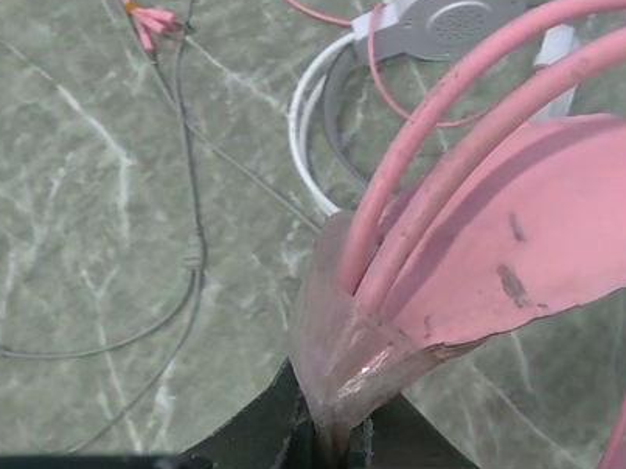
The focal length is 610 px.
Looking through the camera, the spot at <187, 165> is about 49.6 centimetres away.
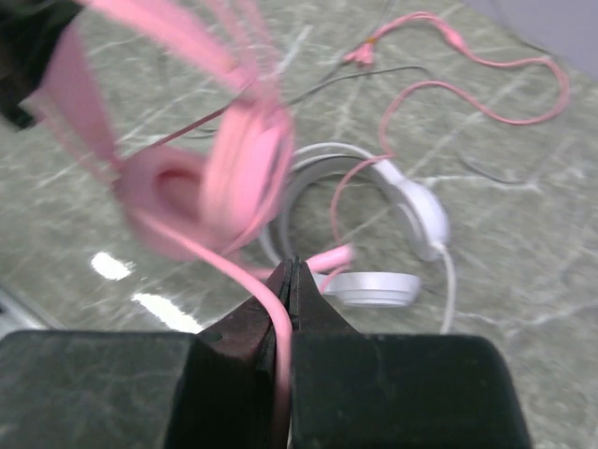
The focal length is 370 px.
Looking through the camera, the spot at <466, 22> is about 54.6 centimetres away.
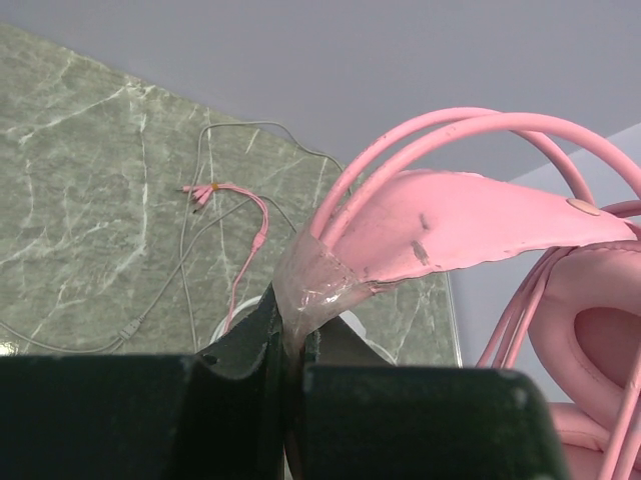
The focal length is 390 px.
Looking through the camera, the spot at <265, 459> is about 7.1 centimetres away.
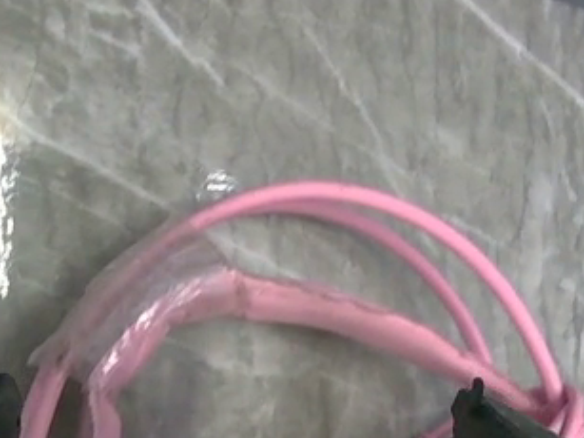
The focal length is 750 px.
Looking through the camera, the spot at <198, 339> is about 22.8 centimetres away.
